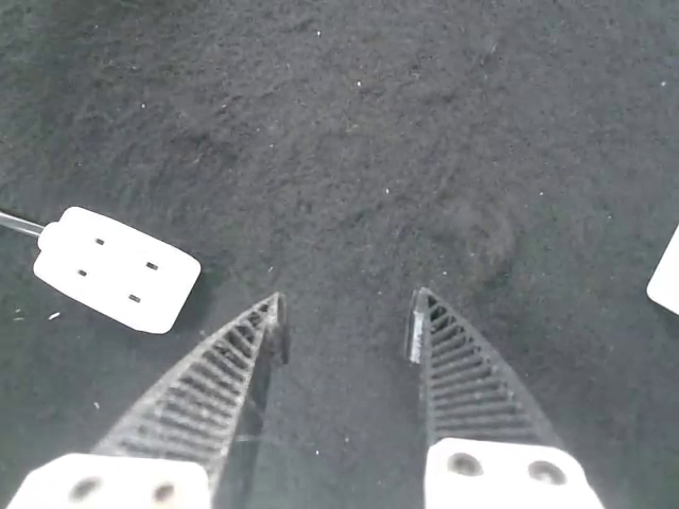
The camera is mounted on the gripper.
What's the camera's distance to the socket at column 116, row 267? 165 millimetres
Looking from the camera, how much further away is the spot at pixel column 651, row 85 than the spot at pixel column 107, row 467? 115 millimetres
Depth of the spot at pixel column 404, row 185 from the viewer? 185 millimetres
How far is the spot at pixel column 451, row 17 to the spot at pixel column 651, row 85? 83 millimetres
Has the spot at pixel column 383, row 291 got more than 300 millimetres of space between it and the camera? No
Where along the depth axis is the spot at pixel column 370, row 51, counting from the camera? 195 millimetres
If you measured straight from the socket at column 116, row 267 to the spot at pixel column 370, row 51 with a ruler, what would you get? 128 millimetres
